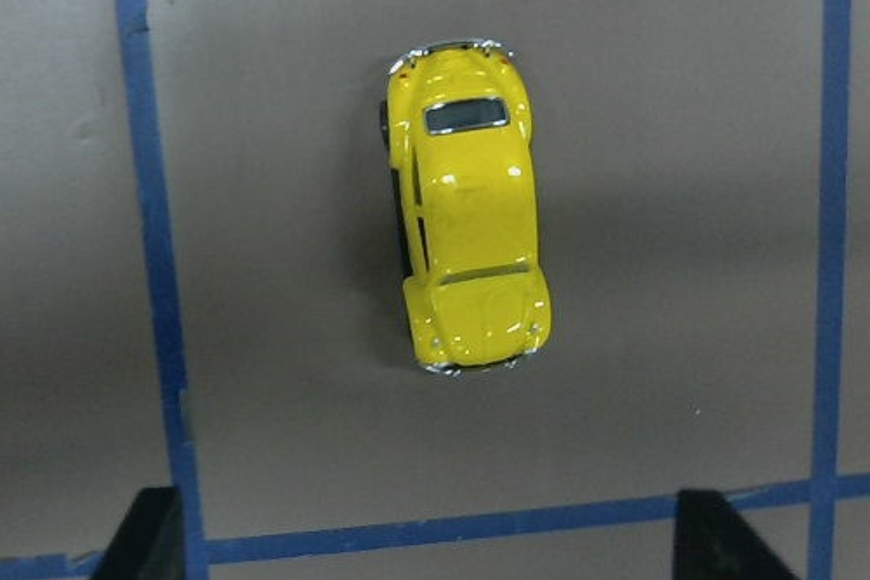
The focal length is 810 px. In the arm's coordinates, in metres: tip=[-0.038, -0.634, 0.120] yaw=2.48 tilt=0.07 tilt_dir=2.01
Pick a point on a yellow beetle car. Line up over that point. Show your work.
Yellow beetle car: pixel (455, 113)
Where the gripper would land: (372, 326)
Gap right in the picture ≈ 0.024 m
Gap up in the picture ≈ 0.077 m
Picture right, in the arm's axes = (cos(yaw), sin(yaw)) = (cos(2.48), sin(2.48)) = (-0.789, 0.614)
Picture up, in the arm's axes = (-sin(yaw), cos(yaw)) = (-0.614, -0.789)
Move = gap right × picture right + gap up × picture up = 0.024 × (-0.789, 0.614) + 0.077 × (-0.614, -0.789) = (-0.066, -0.046) m
Target = tip + move = (-0.038, -0.634) + (-0.066, -0.046) = (-0.104, -0.680) m
Distance to move = √((-0.066)² + (-0.046)²) = 0.080 m
Lined up before the move (within 0.02 m)? 0.080 ≥ 0.02, so no
